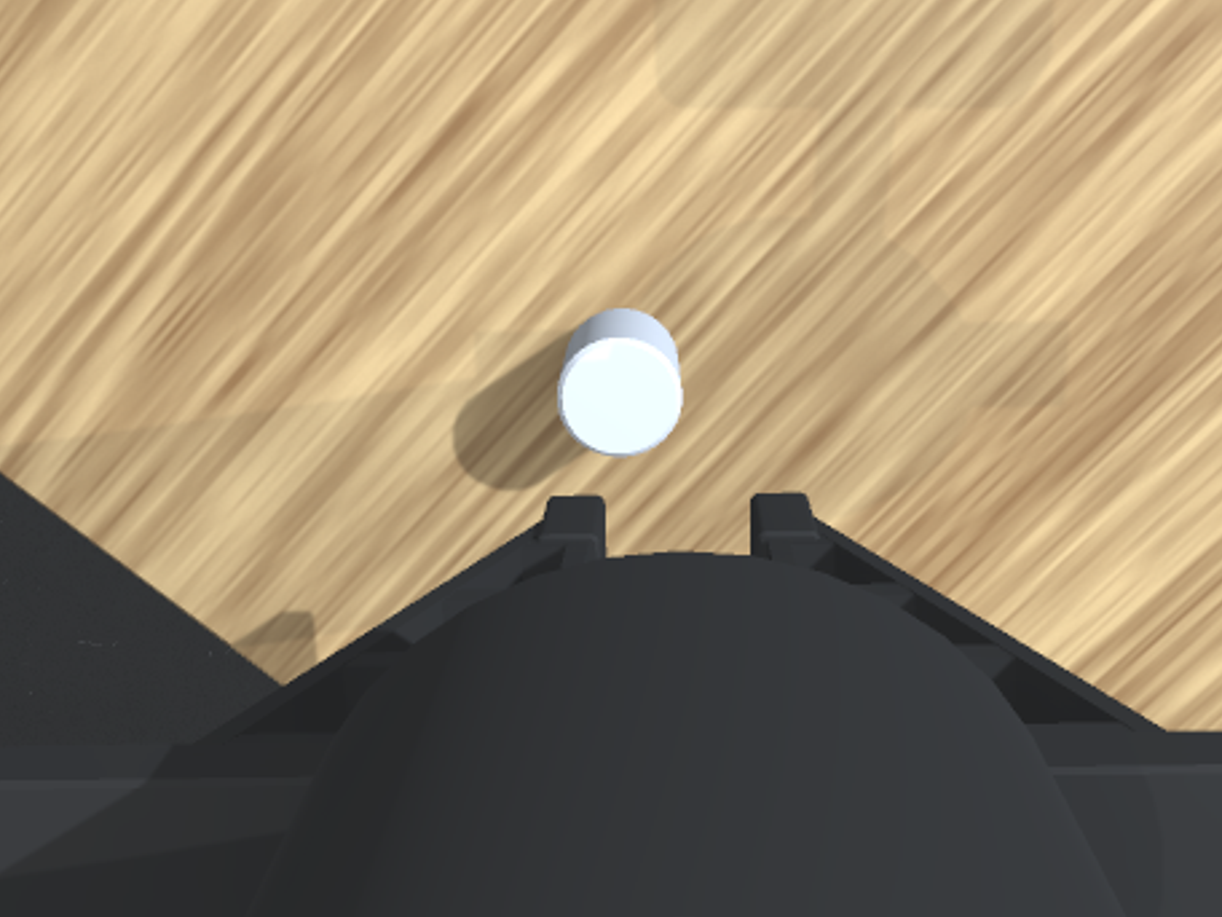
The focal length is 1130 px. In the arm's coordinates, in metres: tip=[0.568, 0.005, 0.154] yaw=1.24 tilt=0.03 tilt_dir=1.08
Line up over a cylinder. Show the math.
Cylinder: at (620, 384)
Going straight down, the gripper lands at: (666, 385)
Offset right in the image ≈ -0.010 m
Offset up in the image ≈ 0.001 m
Image right, in the arm's axes = (cos(yaw), sin(yaw)) = (cos(1.24), sin(1.24)) = (0.325, 0.946)
Image up, in the arm's axes = (-sin(yaw), cos(yaw)) = (-0.946, 0.325)
Move = offset right · image right + offset up · image up = -0.010 · (0.325, 0.946) + 0.001 · (-0.946, 0.325) = (-0.004, -0.009) m
Goal = tip + move = (0.568, 0.005) + (-0.004, -0.009) = (0.564, -0.004) m
Distance to move = √((-0.004)² + (-0.009)²) = 0.010 m
Lined up already (within 0.02 m)? 0.010 < 0.02, so yes
